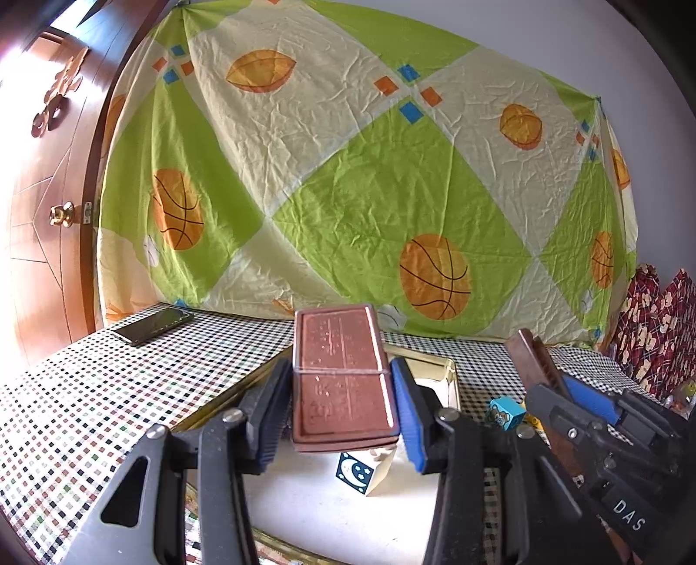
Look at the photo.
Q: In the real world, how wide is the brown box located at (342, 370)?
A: I'd estimate 4.2 cm.
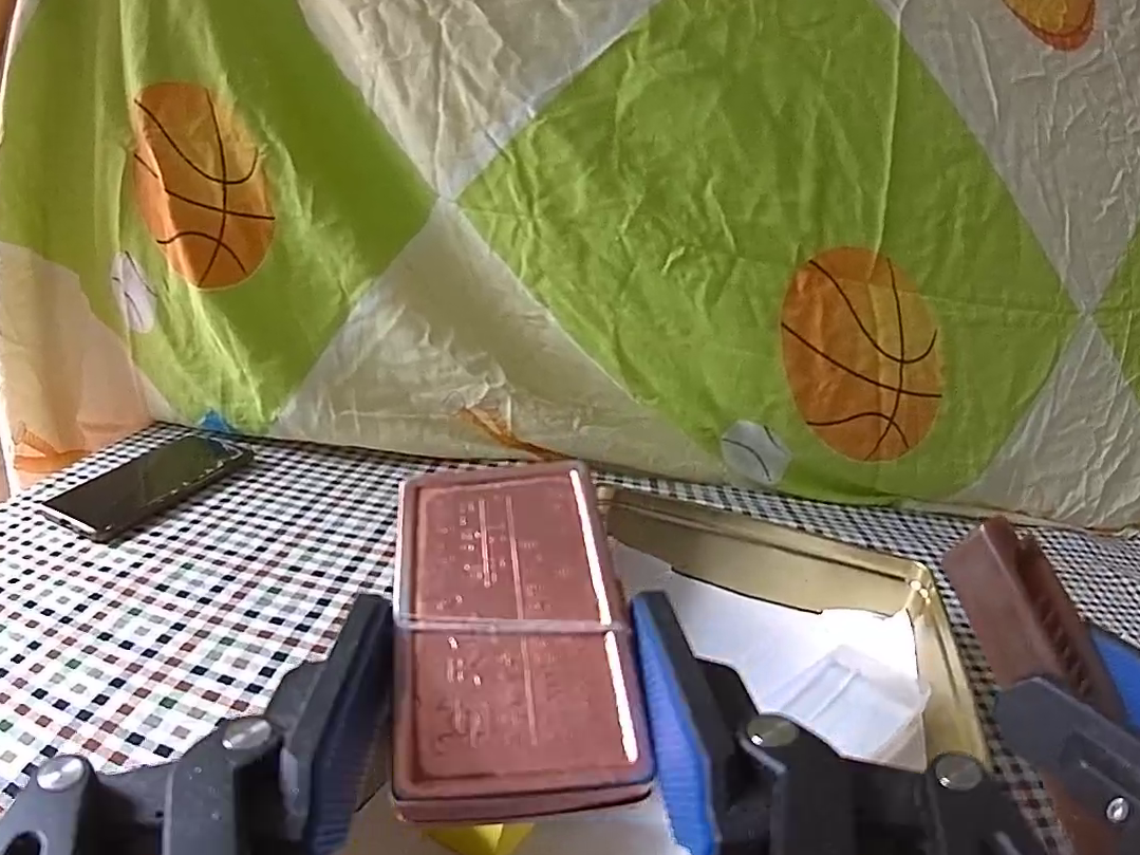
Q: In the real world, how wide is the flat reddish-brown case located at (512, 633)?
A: I'd estimate 4.2 cm.
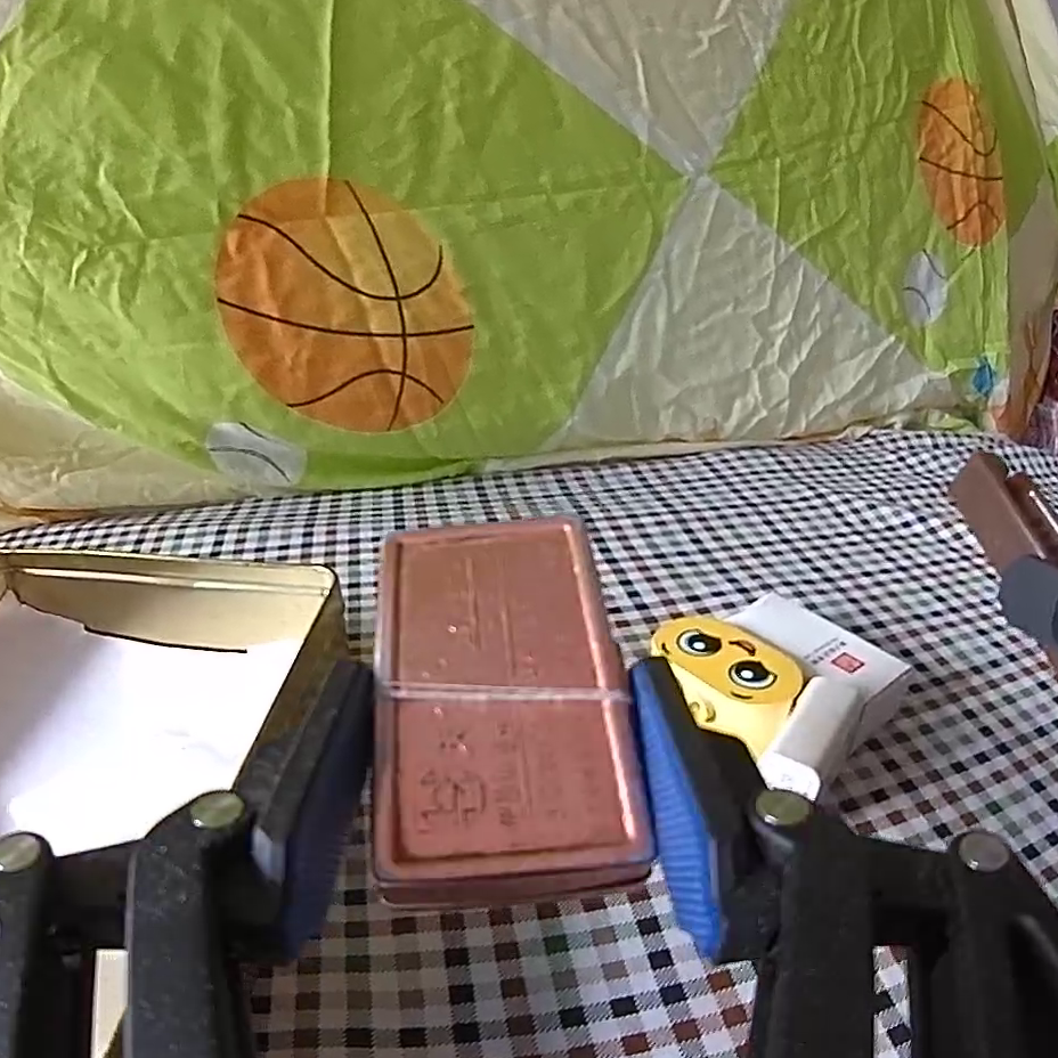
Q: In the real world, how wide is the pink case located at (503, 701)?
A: I'd estimate 4.1 cm.
